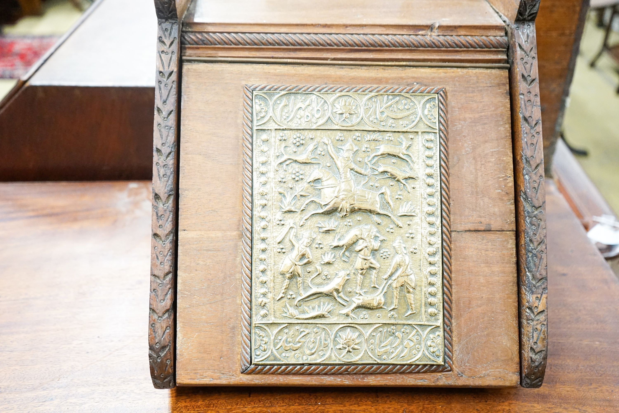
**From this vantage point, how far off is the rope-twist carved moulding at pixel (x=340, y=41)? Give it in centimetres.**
63.7

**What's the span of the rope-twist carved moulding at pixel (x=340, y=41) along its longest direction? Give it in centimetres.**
30.0

